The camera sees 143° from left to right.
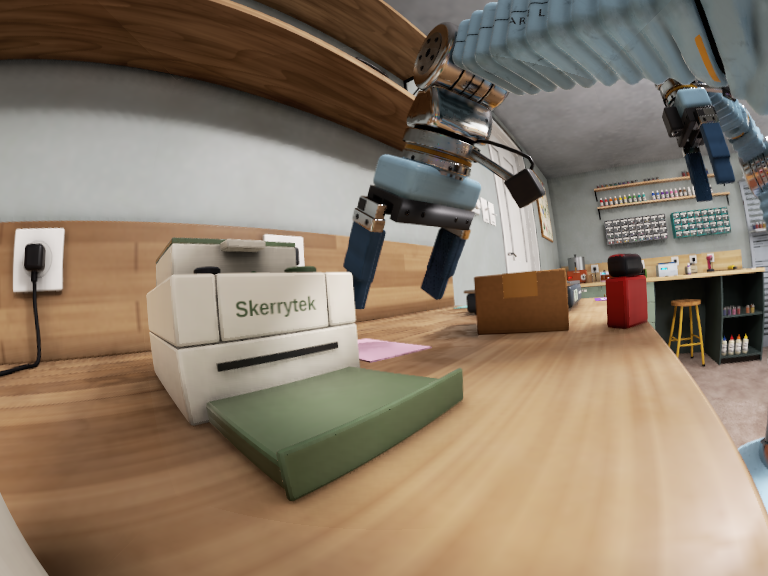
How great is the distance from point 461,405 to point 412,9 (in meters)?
1.394

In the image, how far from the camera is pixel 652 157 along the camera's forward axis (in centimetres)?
204.3

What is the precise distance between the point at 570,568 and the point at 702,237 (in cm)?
365.2

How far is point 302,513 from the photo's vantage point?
0.066 metres

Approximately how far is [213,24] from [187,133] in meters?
0.195

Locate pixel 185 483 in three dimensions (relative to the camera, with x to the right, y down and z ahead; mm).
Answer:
(-66, 65, 73)

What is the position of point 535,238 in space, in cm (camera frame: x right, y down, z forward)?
(115.5, -37.7, 213.2)

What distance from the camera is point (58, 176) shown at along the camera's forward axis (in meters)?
0.245

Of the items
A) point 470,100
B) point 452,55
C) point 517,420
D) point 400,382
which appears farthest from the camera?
point 470,100

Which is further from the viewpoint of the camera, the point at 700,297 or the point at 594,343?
the point at 700,297

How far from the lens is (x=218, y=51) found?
0.355 metres

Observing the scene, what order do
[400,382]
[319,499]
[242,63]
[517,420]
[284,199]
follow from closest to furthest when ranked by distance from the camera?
[319,499] < [517,420] < [400,382] < [242,63] < [284,199]

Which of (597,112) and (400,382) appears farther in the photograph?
(597,112)

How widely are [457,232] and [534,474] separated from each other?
264 millimetres

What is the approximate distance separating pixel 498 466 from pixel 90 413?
21.3 cm

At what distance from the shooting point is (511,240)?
6.059ft

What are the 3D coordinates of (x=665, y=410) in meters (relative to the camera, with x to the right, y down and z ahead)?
(0.117, 0.051, 0.082)

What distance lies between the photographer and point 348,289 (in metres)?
0.206

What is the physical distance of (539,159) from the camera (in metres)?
2.448

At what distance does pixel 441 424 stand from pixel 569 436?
0.179 ft

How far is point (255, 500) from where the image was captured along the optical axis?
0.231 feet

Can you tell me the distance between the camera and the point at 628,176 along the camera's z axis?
234.7 centimetres

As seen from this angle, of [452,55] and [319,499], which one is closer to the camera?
[319,499]
